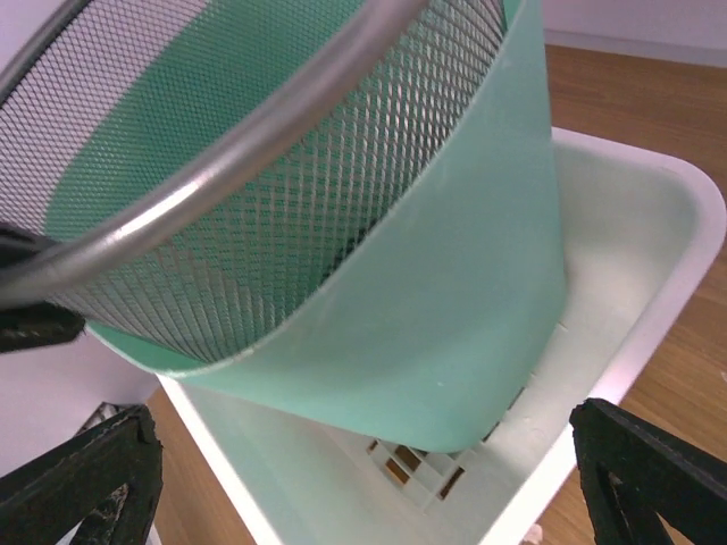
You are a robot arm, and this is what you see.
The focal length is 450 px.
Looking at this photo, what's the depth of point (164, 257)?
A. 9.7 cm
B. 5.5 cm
A

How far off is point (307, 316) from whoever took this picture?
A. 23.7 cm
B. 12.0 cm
B

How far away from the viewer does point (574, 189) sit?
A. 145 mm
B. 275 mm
B

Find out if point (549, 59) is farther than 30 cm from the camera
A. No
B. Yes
B

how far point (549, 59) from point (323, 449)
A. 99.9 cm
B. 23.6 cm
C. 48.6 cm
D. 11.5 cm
C

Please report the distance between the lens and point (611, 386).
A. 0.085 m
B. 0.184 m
B

